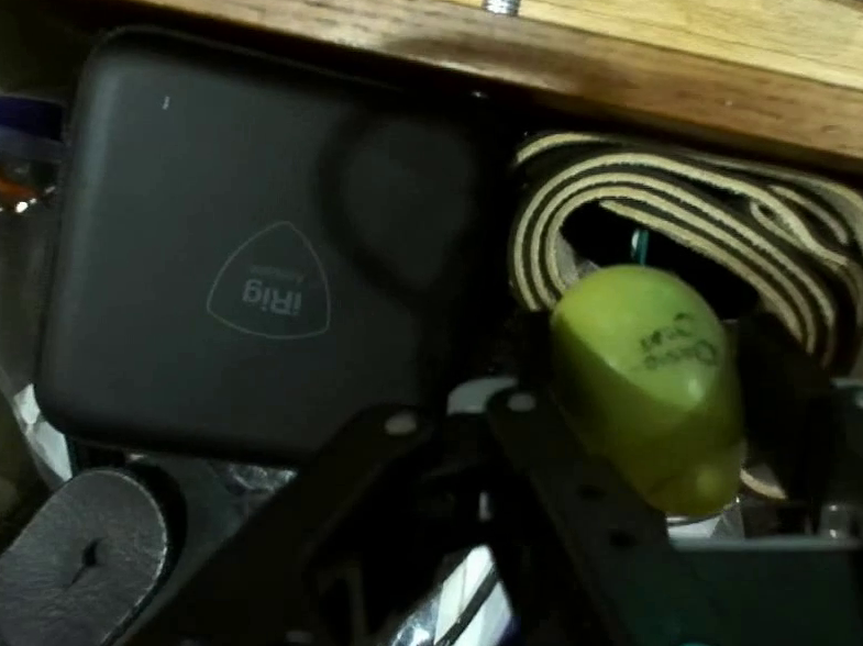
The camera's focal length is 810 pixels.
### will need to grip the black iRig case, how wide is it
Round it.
roughly 12 cm

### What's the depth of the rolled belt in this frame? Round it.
roughly 24 cm

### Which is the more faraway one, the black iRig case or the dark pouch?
the dark pouch

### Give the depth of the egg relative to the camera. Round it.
roughly 15 cm

